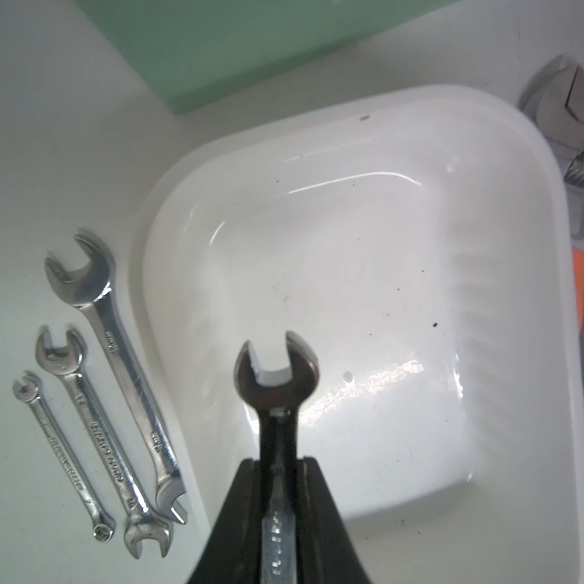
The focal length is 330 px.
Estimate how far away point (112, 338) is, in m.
0.191
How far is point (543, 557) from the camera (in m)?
0.157
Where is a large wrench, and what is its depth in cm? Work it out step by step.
Location: (81, 286)
Edges: (80, 268), (185, 490)
Apparent size = sqrt((185 - 80)^2 + (490 - 268)^2) = 246 px
True size ≈ 14.3 cm
Depth = focal length * true size / apparent size = 330 * 14.3 / 246 = 19.2 cm
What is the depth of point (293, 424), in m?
0.085
